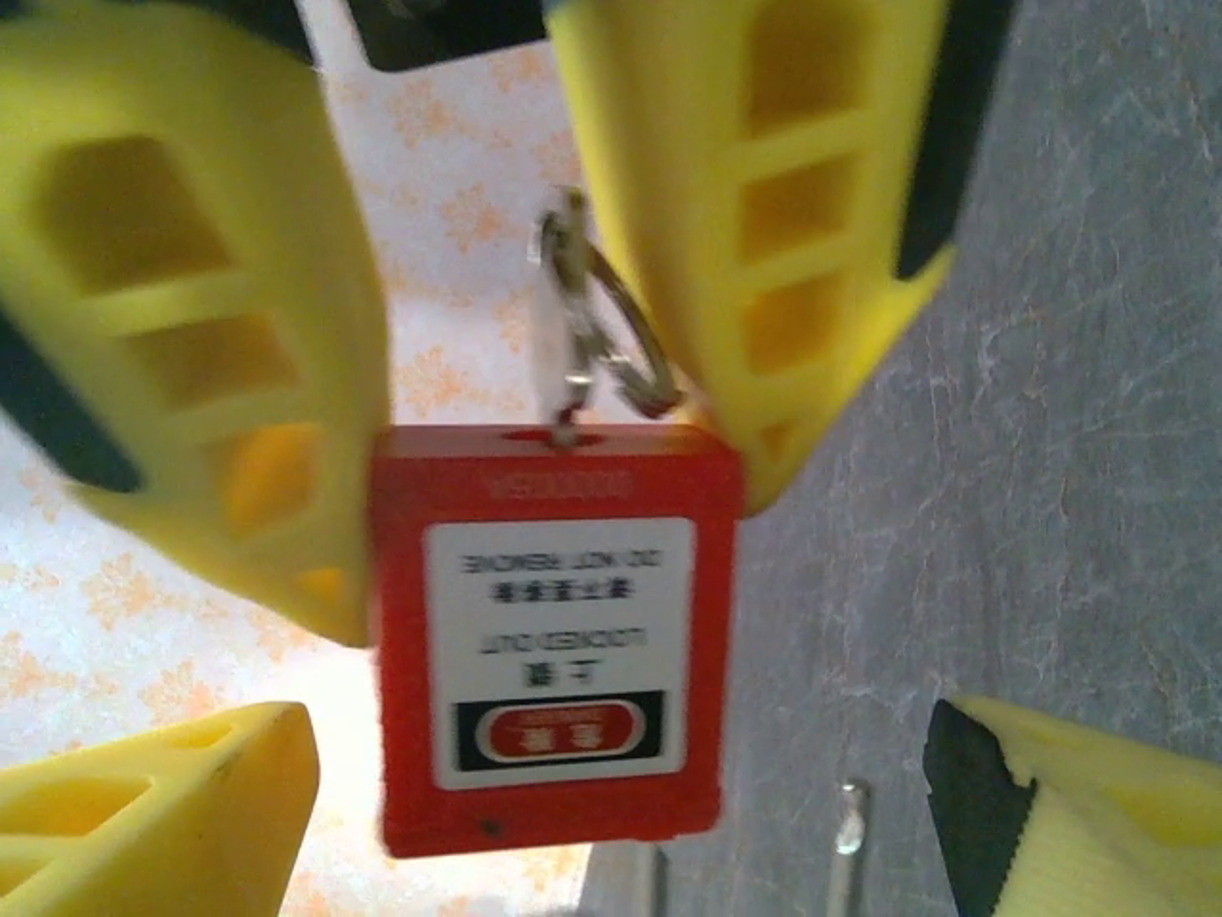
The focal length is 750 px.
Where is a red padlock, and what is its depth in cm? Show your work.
Position in the image: (558, 581)
Endpoints: (380, 641), (726, 641)
Apparent size = 726 - 380 = 346 px
Actual size ≈ 3.6 cm
Depth = focal length * actual size / apparent size = 750 * 3.6 / 346 = 7.8 cm
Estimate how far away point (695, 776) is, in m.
0.083
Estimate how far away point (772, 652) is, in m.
0.403
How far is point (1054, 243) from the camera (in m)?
0.270
